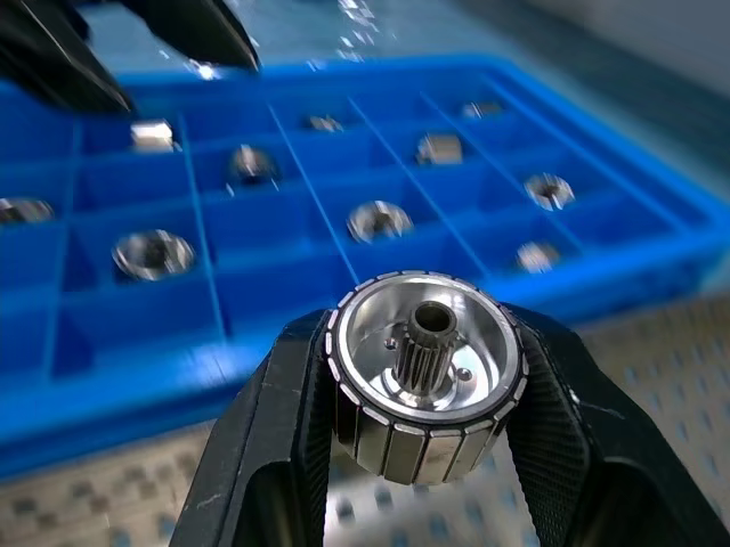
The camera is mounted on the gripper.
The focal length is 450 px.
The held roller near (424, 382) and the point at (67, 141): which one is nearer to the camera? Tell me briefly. The held roller near (424, 382).
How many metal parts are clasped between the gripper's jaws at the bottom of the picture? One metal part is clasped between the jaws.
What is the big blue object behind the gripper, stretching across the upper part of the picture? A divided plastic tray
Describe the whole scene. A black gripper holds a round, ridged metal part with a toothed shaft in its centre. Behind it, out of focus, a blue compartment tray holds more shiny metal parts, with some compartments empty. Part of another dark object reaches in at the top left, and a surface dotted with holes is visible below.
